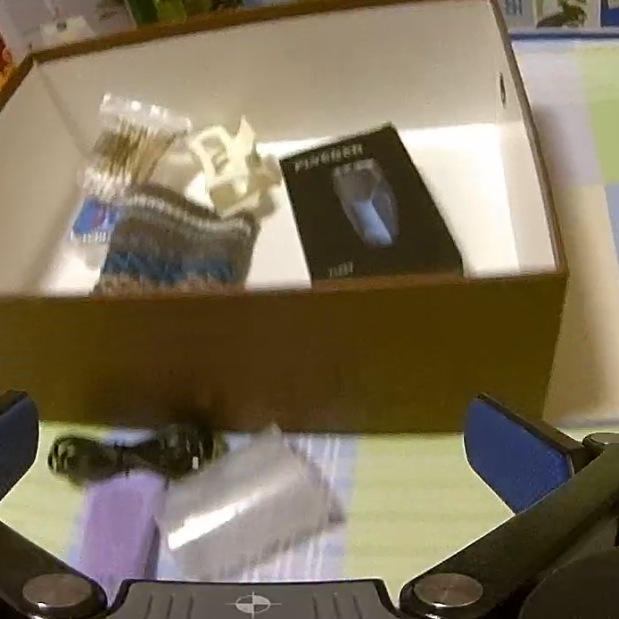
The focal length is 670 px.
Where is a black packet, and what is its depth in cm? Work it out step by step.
Position in the image: (365, 210)
Endpoints: (300, 236), (430, 197)
Size in pixels = √((430 − 300)² + (236 − 197)²) = 136 px
Actual size ≈ 7.7 cm
Depth = focal length × actual size / size in pixels = 670 × 7.7 / 136 = 37.9 cm
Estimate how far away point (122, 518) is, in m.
0.308
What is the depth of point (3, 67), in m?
0.611
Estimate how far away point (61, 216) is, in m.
0.505
